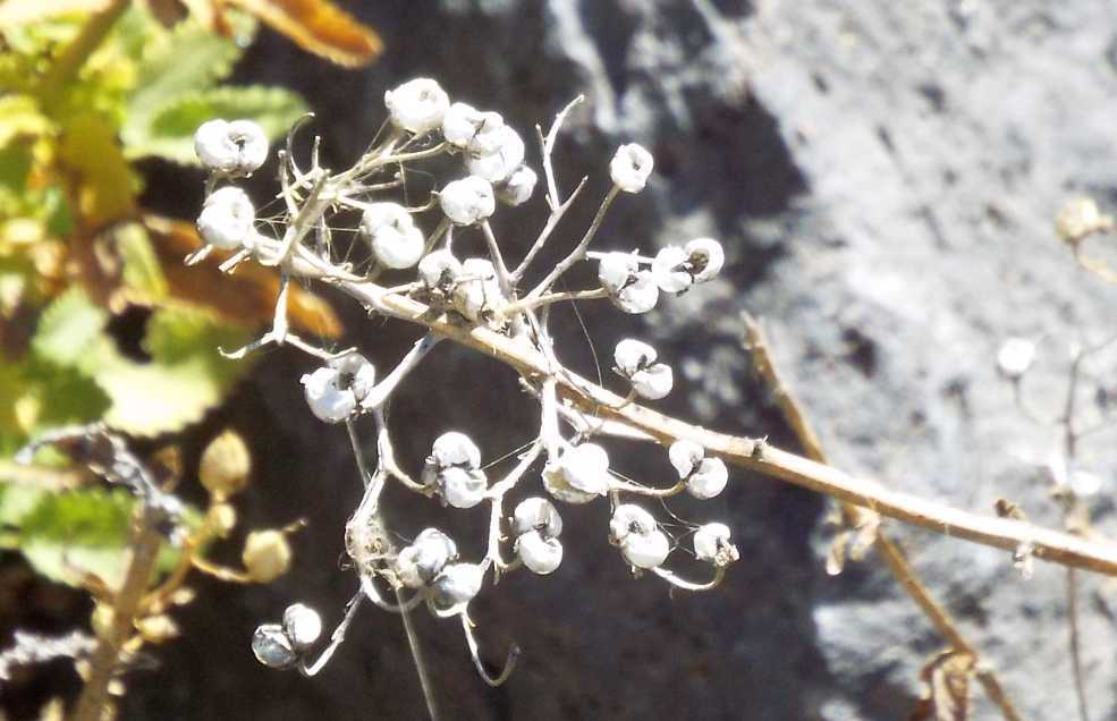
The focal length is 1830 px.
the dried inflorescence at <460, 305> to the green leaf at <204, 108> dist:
3 inches
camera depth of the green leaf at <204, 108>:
8 inches
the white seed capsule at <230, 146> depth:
5 inches
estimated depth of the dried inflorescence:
5 inches
